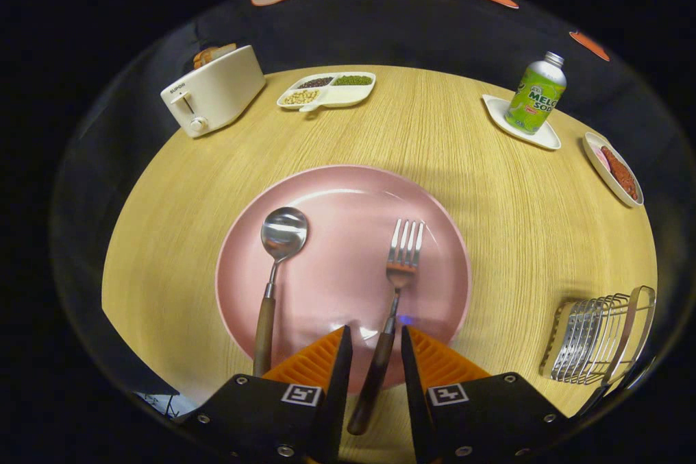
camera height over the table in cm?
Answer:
18.9 cm.
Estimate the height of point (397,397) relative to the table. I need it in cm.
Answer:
0.0 cm.
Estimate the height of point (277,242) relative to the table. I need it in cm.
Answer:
1.7 cm.
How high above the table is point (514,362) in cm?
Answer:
0.0 cm.
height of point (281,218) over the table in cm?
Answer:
2.0 cm.
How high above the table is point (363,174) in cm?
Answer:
2.8 cm.
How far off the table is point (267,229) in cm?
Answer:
2.0 cm.
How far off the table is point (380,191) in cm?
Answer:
1.5 cm.
